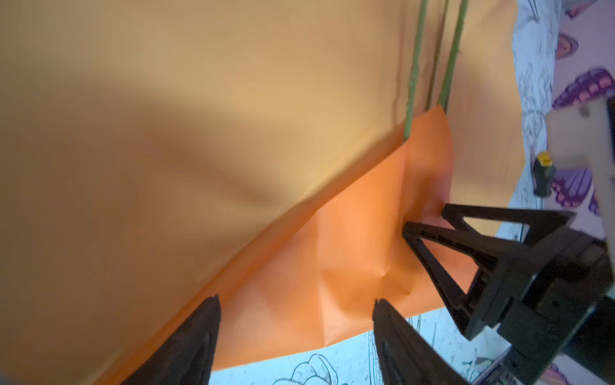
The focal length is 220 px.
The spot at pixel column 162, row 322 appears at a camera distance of 4 inches.
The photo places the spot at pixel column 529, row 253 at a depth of 5 inches.
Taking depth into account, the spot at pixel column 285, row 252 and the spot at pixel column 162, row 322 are 3 inches apart.
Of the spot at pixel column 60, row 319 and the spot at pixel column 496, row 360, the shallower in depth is the spot at pixel column 60, row 319.
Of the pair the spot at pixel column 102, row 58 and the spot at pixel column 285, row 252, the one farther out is the spot at pixel column 285, row 252.
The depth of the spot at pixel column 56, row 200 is 3 inches.
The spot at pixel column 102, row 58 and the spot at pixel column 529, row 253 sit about 9 inches from each other.
